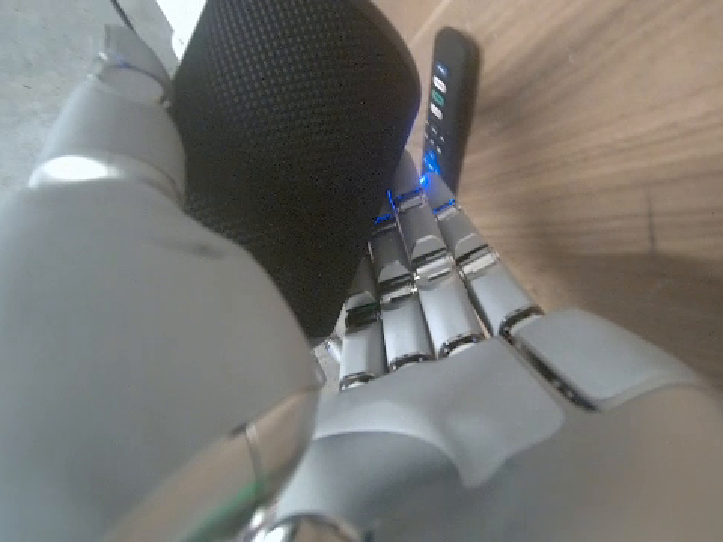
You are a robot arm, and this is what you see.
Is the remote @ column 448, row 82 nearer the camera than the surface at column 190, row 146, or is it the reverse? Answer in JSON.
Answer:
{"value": "surface at column 190, row 146"}
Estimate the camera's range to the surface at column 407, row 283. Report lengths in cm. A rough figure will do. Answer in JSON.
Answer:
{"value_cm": 11}
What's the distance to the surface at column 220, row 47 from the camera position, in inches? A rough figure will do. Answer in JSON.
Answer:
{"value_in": 3}
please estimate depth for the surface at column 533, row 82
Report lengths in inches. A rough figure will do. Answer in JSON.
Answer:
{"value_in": 8}
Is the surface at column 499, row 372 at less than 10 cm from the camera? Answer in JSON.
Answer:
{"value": true}
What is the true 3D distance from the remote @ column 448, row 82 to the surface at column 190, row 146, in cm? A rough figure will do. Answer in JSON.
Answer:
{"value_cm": 21}
